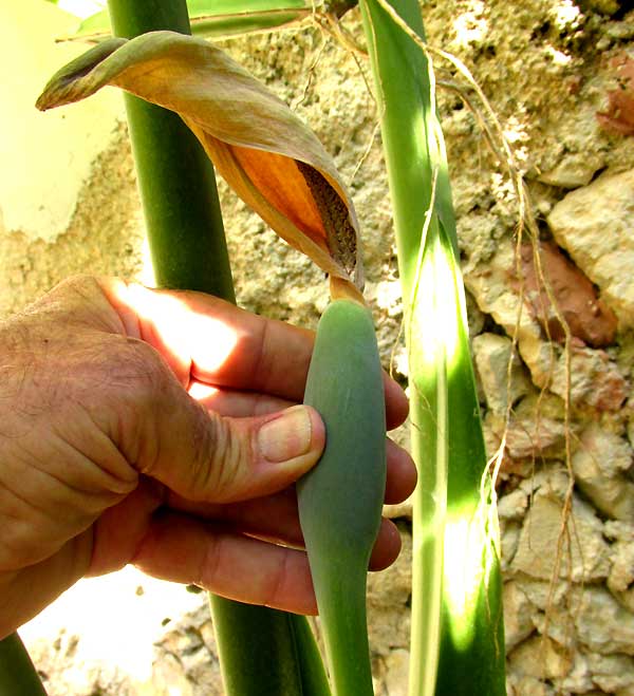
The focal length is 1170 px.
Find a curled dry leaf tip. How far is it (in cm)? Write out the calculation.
Location: (236, 139)
Edge pixels: (106, 41), (362, 273)
Apparent span = √((362 - 106)² + (273 - 41)²) = 345 px
True span ≈ 10.0 cm
Depth = focal length · true span / apparent span = 1170 · 10.0 / 345 = 33.9 cm
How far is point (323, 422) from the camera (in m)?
0.33
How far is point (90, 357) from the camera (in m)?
0.35
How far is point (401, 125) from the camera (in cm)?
39.6
